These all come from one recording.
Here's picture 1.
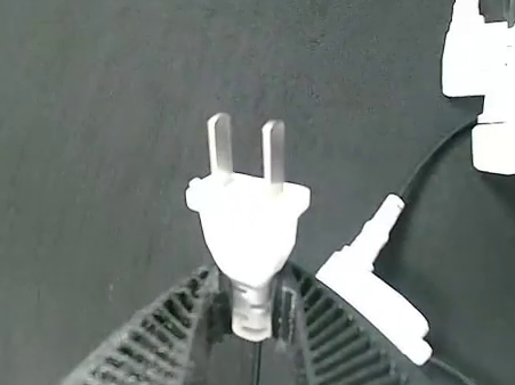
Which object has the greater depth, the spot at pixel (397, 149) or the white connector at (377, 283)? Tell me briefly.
I think the spot at pixel (397, 149).

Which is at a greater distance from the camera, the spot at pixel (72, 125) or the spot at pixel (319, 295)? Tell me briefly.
My answer is the spot at pixel (72, 125).

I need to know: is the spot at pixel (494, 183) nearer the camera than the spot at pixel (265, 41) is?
Yes

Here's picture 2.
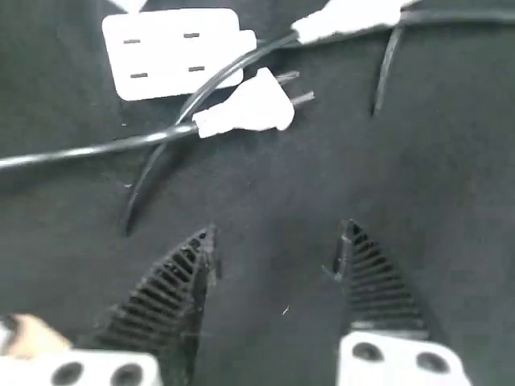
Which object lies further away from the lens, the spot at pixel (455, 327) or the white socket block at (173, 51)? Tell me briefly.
It's the spot at pixel (455, 327).

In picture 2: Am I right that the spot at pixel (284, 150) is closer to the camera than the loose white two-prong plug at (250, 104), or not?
No

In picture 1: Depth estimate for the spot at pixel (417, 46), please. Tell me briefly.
Looks like 10.2 inches.

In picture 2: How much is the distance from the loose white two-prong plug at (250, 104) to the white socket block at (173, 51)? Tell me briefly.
It comes to 1.4 inches.

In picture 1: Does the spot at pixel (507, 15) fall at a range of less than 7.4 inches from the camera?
No

